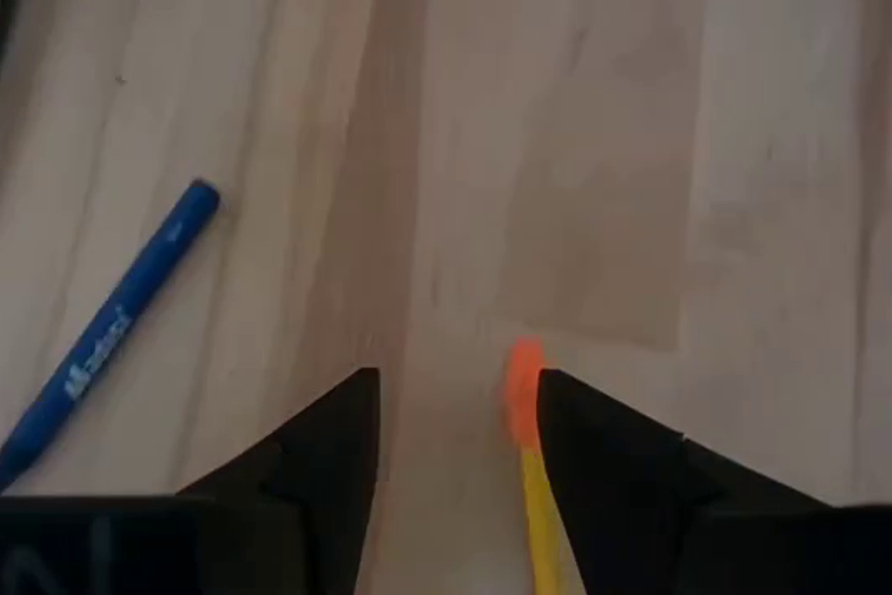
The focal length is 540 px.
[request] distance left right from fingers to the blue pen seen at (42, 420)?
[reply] Should be 9.7 centimeters to the left.
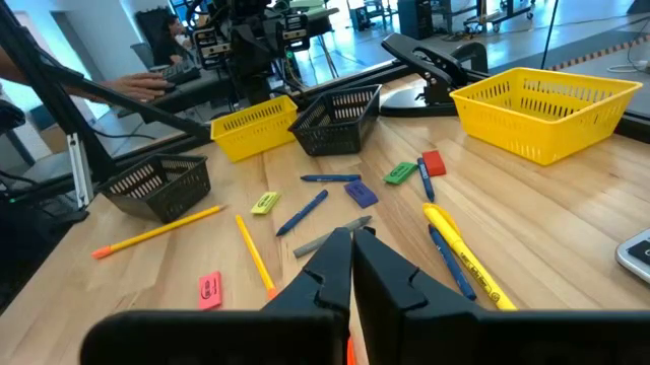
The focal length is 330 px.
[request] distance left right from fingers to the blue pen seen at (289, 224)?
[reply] Should be 4.7 centimeters to the left.
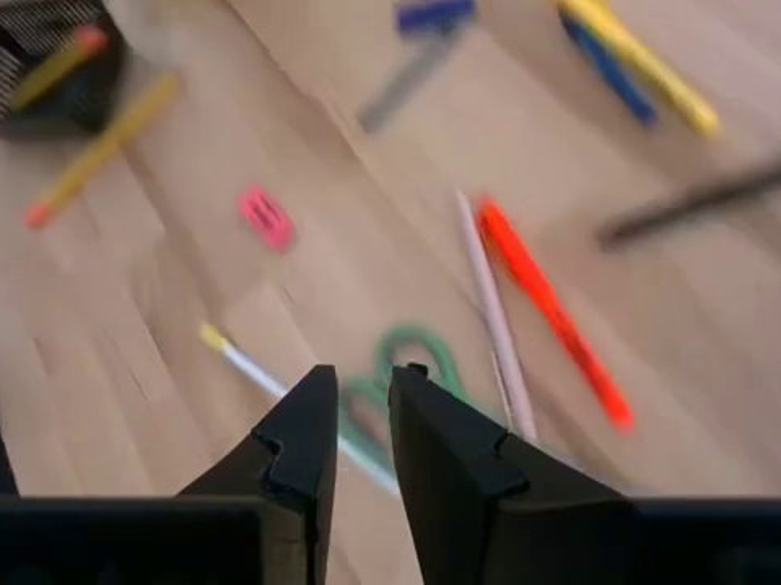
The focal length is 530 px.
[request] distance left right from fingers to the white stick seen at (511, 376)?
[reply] Should be 9.0 centimeters to the right.
